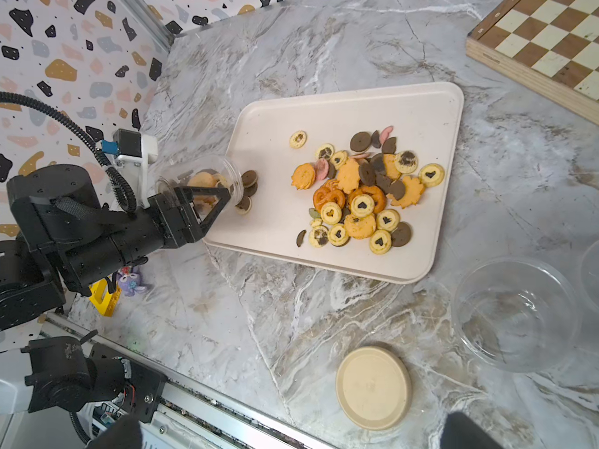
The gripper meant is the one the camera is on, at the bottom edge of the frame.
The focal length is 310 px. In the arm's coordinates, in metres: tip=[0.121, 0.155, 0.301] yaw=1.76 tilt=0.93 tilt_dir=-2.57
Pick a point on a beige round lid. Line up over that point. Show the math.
Beige round lid: at (373, 387)
Going straight down, the gripper lands at: (416, 397)
Gap right in the image ≈ -0.040 m
Gap up in the image ≈ 0.010 m
Image right, in the arm's axes = (cos(yaw), sin(yaw)) = (cos(1.76), sin(1.76)) = (-0.188, 0.982)
Image up, in the arm's axes = (-sin(yaw), cos(yaw)) = (-0.982, -0.188)
Move = gap right × image right + gap up × image up = -0.040 × (-0.188, 0.982) + 0.010 × (-0.982, -0.188) = (-0.002, -0.041) m
New position = tip + move = (0.121, 0.155) + (-0.002, -0.041) = (0.119, 0.114) m
Distance to move = √((-0.002)² + (-0.041)²) = 0.041 m
Lined up to begin with (within 0.02 m)? 0.041 ≥ 0.02, so no
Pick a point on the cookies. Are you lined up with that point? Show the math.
Cookies: at (360, 189)
Going straight down, the gripper lands at: (416, 397)
Gap right in the image ≈ -0.036 m
Gap up in the image ≈ 0.242 m
Image right, in the arm's axes = (cos(yaw), sin(yaw)) = (cos(1.76), sin(1.76)) = (-0.188, 0.982)
Image up, in the arm's axes = (-sin(yaw), cos(yaw)) = (-0.982, -0.188)
Move = gap right × image right + gap up × image up = -0.036 × (-0.188, 0.982) + 0.242 × (-0.982, -0.188) = (-0.231, -0.081) m
New position = tip + move = (0.121, 0.155) + (-0.231, -0.081) = (-0.110, 0.074) m
Distance to move = √((-0.231)² + (-0.081)²) = 0.245 m
Lined up (within 0.02 m)? 0.245 ≥ 0.02, so no
